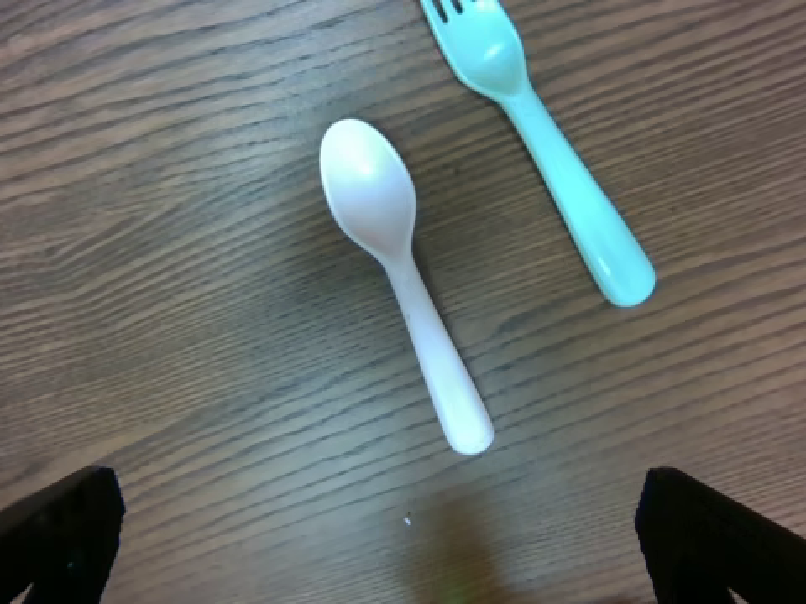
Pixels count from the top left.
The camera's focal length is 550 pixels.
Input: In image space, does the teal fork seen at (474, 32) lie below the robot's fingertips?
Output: no
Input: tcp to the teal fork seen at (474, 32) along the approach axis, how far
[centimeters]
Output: 14.0 cm
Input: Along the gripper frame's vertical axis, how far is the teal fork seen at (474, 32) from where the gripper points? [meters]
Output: 0.077 m up
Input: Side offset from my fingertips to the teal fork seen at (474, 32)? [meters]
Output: 0.035 m right
